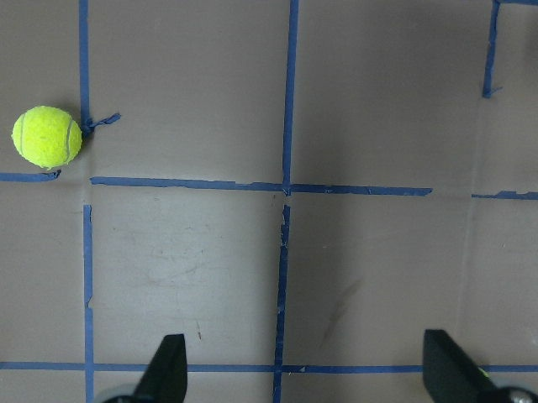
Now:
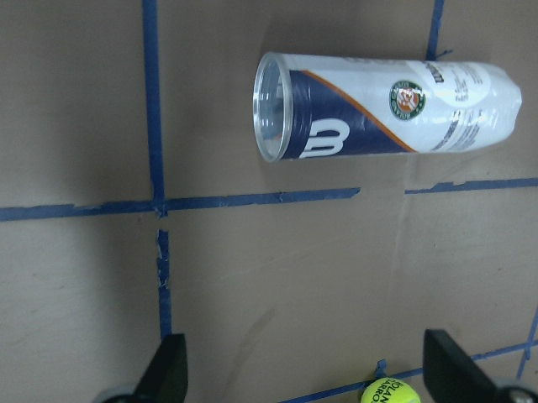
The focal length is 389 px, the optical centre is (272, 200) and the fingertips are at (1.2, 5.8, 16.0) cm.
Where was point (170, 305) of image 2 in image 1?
[287, 261]
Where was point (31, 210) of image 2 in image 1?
[211, 183]
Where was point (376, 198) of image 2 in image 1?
[446, 198]
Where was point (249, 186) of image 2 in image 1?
[347, 180]
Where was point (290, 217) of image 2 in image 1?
[376, 206]
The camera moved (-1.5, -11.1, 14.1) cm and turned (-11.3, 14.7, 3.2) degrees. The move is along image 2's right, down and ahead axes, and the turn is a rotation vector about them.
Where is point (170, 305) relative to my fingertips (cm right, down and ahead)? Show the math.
Same point in image 1: (287, 261)
Lens distortion: small
Corrected for the turn = (287, 261) rotated by (11.3, -14.7, -3.2) degrees = (187, 186)
Disparity in y = 186 − 305 = -119 px
Pixels from centre = 186 − 200 = -14 px
Depth = (focal length × move down − pixels from centre × move ahead) / disparity = (389 × (-11.1) − (-14) × 14.1) / (-119) = (-4317.9 − (-197.4)) / (-119) = -4120.5 / (-119) = 34.6 cm
Right of the camera = (x − centre x) × depth / focal length = (170 − 272) × 34.6 / 389 = -9.1 cm
Down from the camera = (y − centre y) × depth / focal length = (305 − 200) × 34.6 / 389 = 9.3 cm
Offset = (right, down, depth) − fingertips = (-9.1, 9.3, 34.6) − (1.2, 5.8, 16.0) = (-10.3, 3.5, 18.6) cm
Would closing now pinch that exact spot? no
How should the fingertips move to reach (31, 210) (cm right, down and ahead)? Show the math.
Same point in image 1: (211, 183)
Lens distortion: small
Corrected for the turn = (211, 183) rotated by (11.3, -14.7, -3.2) degrees = (95, 106)
Disparity in y = 106 − 210 = -104 px
Pixels from centre = 106 − 200 = -94 px
Depth = (focal length × move down − pixels from centre × move ahead) / disparity = (389 × (-11.1) − (-94) × 14.1) / (-104) = (-4317.9 − (-1325.4)) / (-104) = -2992.5 / (-104) = 28.8 cm
Right of the camera = (x − centre x) × depth / focal length = (31 − 272) × 28.8 / 389 = -17.8 cm
Down from the camera = (y − centre y) × depth / focal length = (210 − 200) × 28.8 / 389 = 0.7 cm
Offset = (right, down, depth) − fingertips = (-17.8, 0.7, 28.8) − (1.2, 5.8, 16.0) = (-19.0, -5.1, 12.8) cm
Would closing now pinch that exact spot? no
